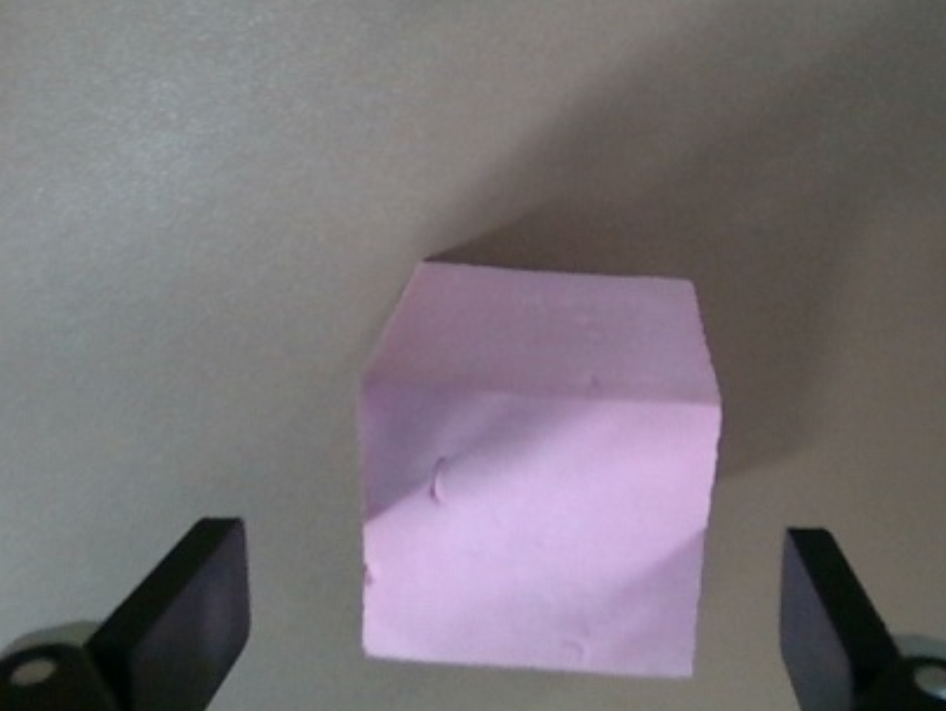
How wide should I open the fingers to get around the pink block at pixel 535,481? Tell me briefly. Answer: About 2.4 inches.
